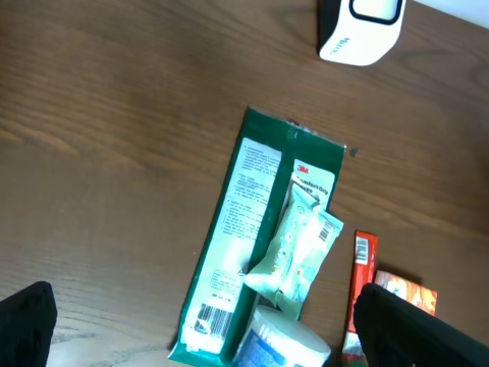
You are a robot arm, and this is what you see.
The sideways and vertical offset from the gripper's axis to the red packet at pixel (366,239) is 21.2 centimeters right and 17.9 centimeters down.
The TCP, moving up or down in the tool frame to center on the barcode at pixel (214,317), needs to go 21.8 centimeters down.
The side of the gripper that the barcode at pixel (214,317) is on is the right.
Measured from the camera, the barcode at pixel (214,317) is 36.2 centimeters away.
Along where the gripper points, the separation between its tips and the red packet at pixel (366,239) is 28.1 centimeters.
